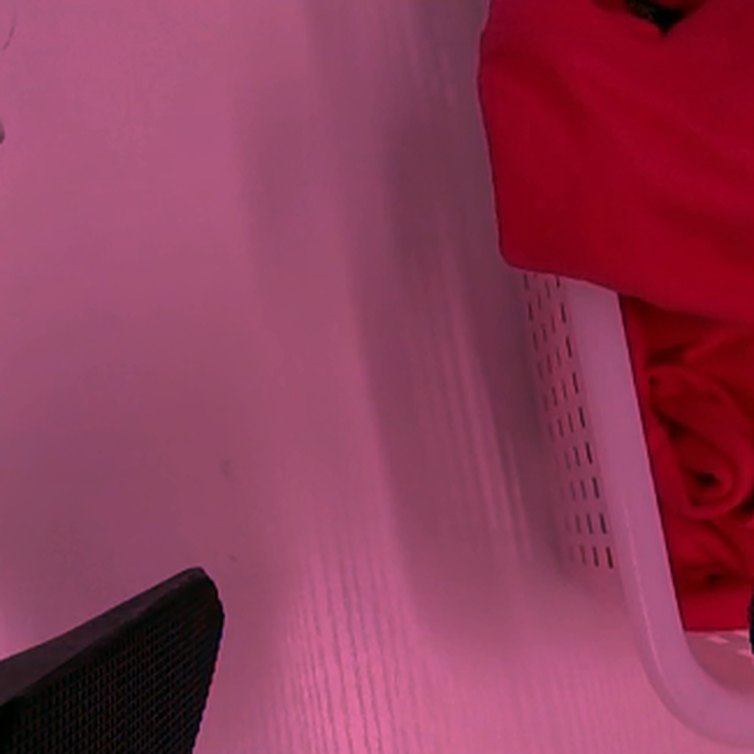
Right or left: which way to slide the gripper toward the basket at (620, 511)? Right
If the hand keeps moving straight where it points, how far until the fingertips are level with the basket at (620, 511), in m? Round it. Approx. 0.06 meters
